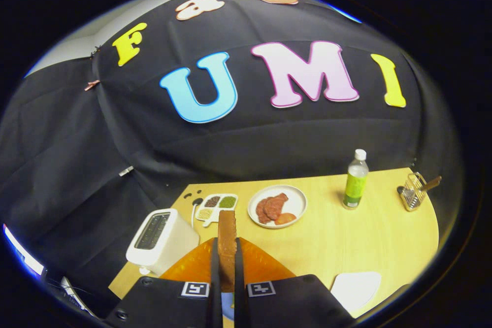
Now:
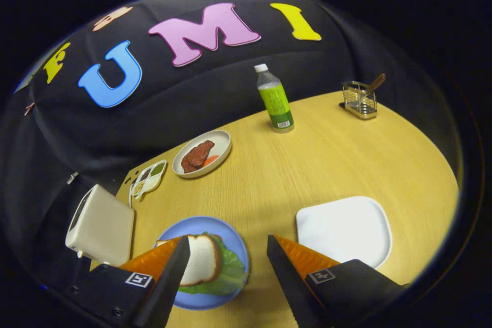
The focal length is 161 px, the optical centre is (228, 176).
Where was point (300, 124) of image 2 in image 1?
[362, 201]
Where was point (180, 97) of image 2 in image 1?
[267, 138]
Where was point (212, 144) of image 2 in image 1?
[286, 198]
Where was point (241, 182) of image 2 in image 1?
[307, 245]
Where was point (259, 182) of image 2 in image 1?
[320, 249]
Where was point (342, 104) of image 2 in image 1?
[399, 189]
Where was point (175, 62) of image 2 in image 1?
[274, 101]
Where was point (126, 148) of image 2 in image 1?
[193, 164]
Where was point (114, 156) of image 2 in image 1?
[177, 165]
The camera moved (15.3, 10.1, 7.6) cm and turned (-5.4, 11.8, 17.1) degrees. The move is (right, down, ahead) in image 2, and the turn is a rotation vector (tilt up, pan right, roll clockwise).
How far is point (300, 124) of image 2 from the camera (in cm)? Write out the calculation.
In image 1: (362, 201)
Lens distortion: too large to triangulate
Depth by eye ≈ 39.5 cm
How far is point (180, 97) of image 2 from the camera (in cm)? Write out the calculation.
In image 1: (267, 138)
Lens distortion: too large to triangulate
Depth by eye ≈ 54.1 cm
